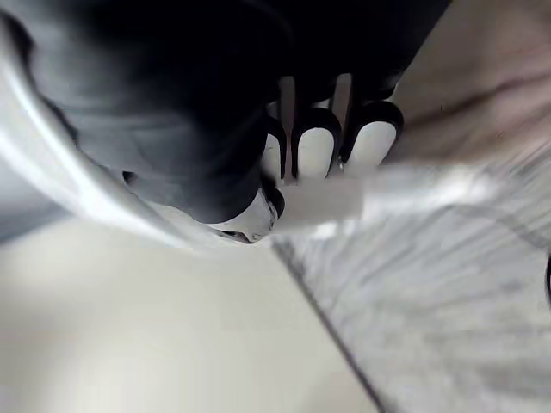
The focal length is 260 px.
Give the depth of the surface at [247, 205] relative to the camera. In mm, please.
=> 91
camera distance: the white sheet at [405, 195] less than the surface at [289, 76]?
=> no
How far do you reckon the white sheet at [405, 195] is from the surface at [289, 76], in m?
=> 0.166
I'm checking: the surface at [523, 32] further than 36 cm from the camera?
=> no
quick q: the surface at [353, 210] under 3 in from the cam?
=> no
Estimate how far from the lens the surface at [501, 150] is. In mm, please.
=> 222
